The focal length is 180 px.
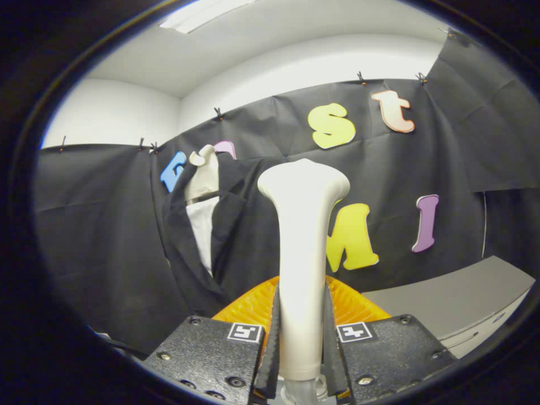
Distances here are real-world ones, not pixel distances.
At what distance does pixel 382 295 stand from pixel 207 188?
0.569 meters

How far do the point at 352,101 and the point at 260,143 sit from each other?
1.671ft

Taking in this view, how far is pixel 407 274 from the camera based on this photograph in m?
0.565

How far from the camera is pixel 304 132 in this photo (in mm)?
755

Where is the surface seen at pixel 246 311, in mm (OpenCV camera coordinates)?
(-17, 71, 86)

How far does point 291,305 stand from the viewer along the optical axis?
0.095 m

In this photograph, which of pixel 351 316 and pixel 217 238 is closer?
pixel 351 316

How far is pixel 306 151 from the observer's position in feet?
2.442

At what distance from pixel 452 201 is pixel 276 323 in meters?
0.877

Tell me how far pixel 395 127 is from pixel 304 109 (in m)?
0.441

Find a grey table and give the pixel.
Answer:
[462, 304]

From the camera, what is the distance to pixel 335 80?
2.579ft

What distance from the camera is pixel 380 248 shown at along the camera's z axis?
24.23 inches

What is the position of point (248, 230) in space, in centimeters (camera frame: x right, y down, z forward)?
(-4.2, 6.1, 33.7)

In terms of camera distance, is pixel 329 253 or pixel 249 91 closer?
pixel 329 253

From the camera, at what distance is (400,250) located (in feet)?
1.914

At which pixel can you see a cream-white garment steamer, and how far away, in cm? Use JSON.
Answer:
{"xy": [302, 242], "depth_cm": 11.9}

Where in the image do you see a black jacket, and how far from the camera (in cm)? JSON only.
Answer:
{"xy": [237, 236], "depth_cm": 34.3}

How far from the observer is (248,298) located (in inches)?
3.95
